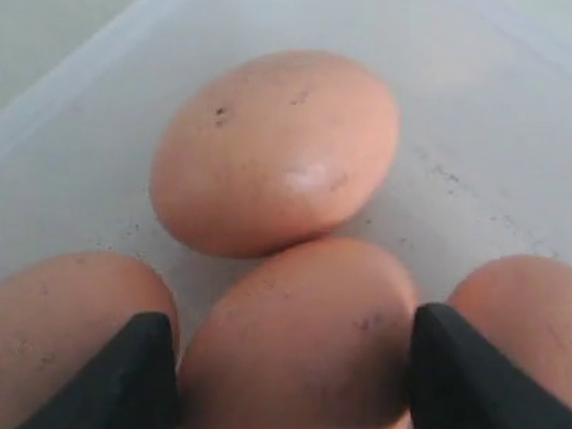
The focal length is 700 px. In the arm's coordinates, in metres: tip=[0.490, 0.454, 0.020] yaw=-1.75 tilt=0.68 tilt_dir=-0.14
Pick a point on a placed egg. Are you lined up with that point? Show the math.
Placed egg: pixel (279, 149)
Where the gripper would land if lowered vertically: (290, 364)
Gap right in the image ≈ -0.002 m
Gap up in the image ≈ 0.039 m
Image right, in the arm's axes = (cos(yaw), sin(yaw)) = (cos(-1.75), sin(-1.75)) = (-0.178, -0.984)
Image up, in the arm's axes = (-sin(yaw), cos(yaw)) = (0.984, -0.178)
Move = gap right × image right + gap up × image up = -0.002 × (-0.178, -0.984) + 0.039 × (0.984, -0.178) = (0.039, -0.005) m
Target = tip + move = (0.490, 0.454) + (0.039, -0.005) = (0.529, 0.449) m
Distance to move = √(0.039² + (-0.005)²) = 0.039 m
Lined up (within 0.02 m)? 0.039 ≥ 0.02, so no
